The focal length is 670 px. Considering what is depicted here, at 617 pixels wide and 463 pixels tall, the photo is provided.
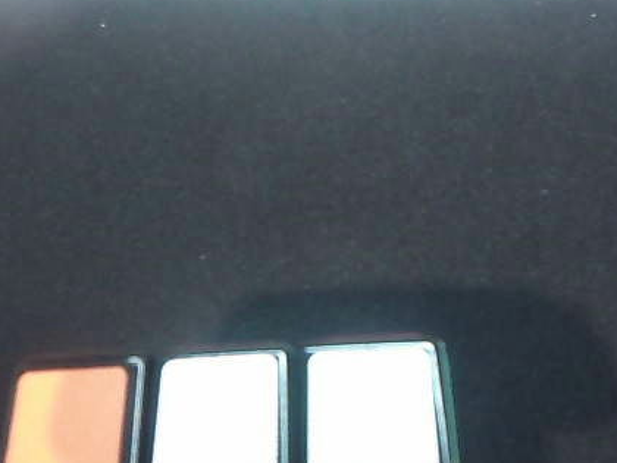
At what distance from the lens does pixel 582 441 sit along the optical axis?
131 millimetres

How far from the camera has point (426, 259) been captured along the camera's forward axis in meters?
0.151

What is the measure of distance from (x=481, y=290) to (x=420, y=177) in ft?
0.101

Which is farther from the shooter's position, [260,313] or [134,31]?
[134,31]

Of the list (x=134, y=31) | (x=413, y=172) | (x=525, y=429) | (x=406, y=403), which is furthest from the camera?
(x=134, y=31)

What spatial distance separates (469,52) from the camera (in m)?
0.171

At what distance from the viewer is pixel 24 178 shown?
0.178 m

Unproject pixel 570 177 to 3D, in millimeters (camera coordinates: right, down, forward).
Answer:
(60, -12, 153)

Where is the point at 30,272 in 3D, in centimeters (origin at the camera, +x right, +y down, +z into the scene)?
(-6.9, 1.0, 16.6)

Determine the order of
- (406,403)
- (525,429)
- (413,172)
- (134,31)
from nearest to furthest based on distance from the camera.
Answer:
(406,403) → (525,429) → (413,172) → (134,31)

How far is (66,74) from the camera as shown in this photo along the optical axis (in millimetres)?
189

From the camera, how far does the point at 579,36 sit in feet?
0.548

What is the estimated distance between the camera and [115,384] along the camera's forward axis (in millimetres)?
91

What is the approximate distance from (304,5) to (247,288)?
8.3cm

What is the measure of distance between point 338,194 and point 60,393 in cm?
8.6

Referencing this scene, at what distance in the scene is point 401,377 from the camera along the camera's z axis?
8.7 cm

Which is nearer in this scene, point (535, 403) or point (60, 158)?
point (535, 403)

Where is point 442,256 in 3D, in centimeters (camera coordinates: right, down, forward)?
(3.0, 0.6, 15.1)

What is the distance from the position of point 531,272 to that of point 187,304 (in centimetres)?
7.8

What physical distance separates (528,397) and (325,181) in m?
0.067

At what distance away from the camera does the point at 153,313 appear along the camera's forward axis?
0.157 metres
